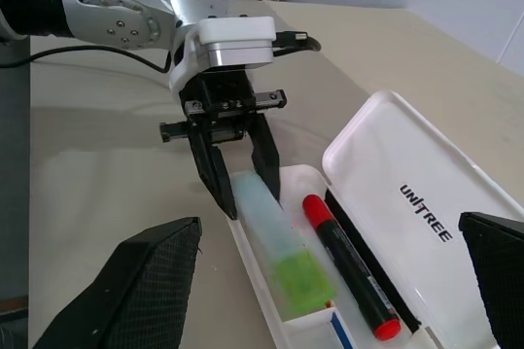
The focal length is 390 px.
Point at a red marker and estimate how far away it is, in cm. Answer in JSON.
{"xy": [375, 306], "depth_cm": 24.6}
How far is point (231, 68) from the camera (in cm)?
25.2
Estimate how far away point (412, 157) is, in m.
0.29
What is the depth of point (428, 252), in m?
0.27
